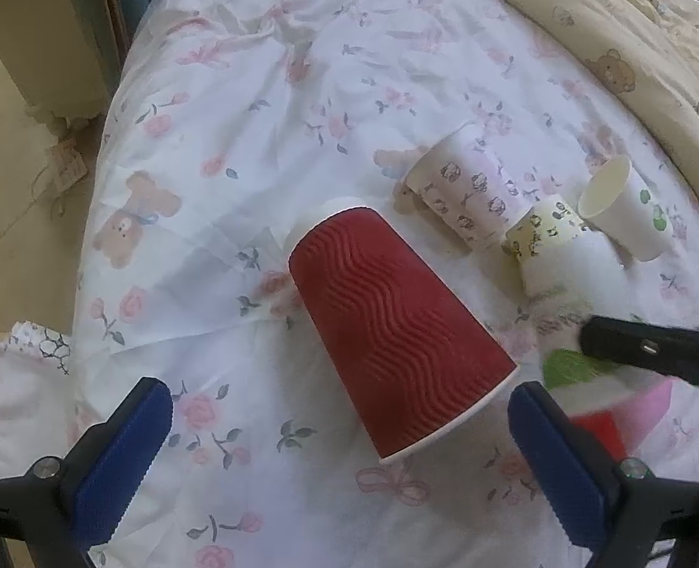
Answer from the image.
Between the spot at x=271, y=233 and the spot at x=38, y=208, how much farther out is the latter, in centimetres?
44.9 centimetres
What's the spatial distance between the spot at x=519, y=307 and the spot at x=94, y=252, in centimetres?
29.4 centimetres
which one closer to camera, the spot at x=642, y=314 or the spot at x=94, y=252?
The spot at x=94, y=252
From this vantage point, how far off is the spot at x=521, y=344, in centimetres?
26.2 centimetres
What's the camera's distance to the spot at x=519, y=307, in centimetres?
27.0 centimetres
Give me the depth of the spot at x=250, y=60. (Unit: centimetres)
29.0 centimetres
